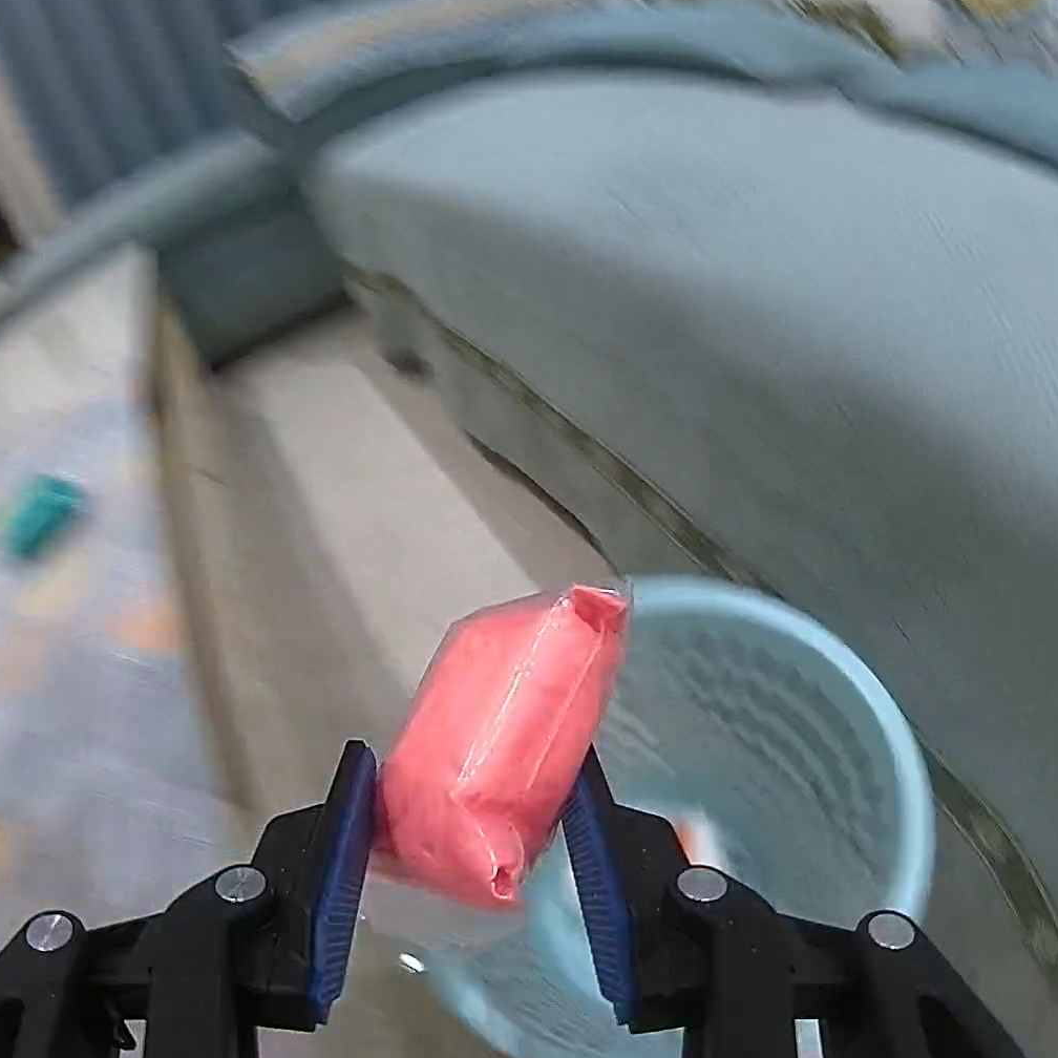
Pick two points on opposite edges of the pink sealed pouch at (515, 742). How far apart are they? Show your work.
Real size ≈ 3.2 cm
Edges: (414, 700), (580, 769)
Size in pixels = √((580 - 414)² + (769 - 700)²) = 180 px
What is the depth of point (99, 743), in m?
0.209
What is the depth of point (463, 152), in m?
0.539
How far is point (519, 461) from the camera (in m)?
0.739
